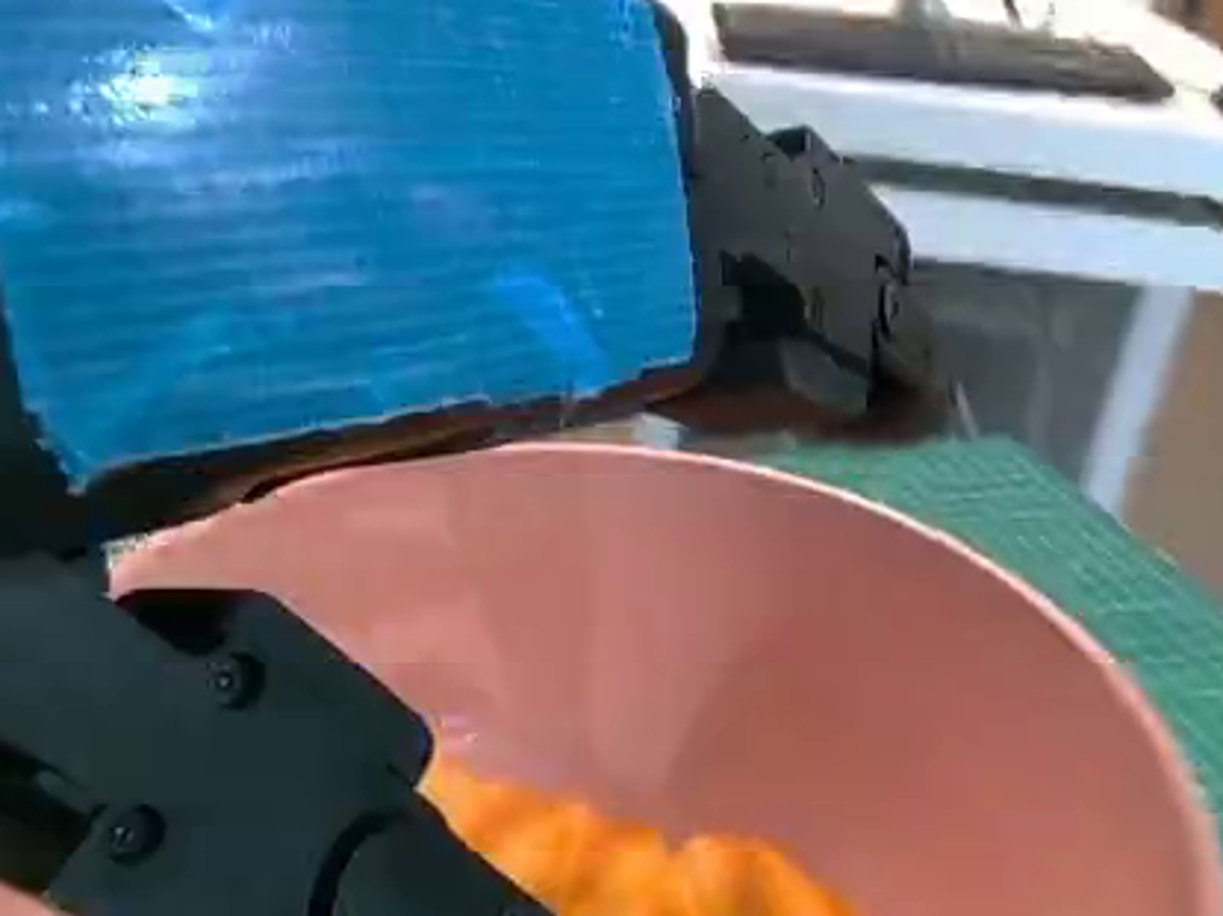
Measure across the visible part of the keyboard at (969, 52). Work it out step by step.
Real size ≈ 39.8 cm
Opposite edges: (718, 30), (1152, 69)
Size in the image = √((1152 − 718)² + (69 − 30)²) = 436 px
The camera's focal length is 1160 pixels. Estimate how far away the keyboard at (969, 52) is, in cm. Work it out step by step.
Distance from the camera = focal length × real size ÷ size in the image = 1160 × 39.8 ÷ 436 = 105.9 cm
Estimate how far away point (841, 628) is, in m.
0.264
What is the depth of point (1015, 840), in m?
0.222
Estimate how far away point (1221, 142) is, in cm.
93.5
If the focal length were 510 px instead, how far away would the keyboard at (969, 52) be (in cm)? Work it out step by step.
Distance from the camera = focal length × real size ÷ size in the image = 510 × 39.8 ÷ 436 = 46.6 cm
